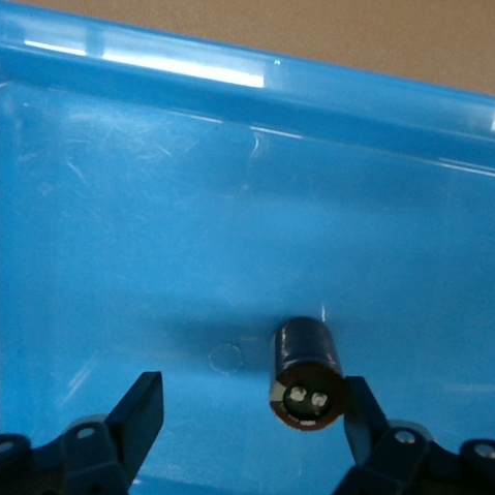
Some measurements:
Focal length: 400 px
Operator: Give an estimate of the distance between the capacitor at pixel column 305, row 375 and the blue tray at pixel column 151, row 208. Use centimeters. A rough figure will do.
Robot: ~9 cm.
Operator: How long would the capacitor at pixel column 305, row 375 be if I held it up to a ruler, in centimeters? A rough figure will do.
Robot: ~5 cm.
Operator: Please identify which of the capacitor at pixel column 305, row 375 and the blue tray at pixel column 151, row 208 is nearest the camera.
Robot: The capacitor.
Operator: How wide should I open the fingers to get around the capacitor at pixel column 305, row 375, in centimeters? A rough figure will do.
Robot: ~3 cm.
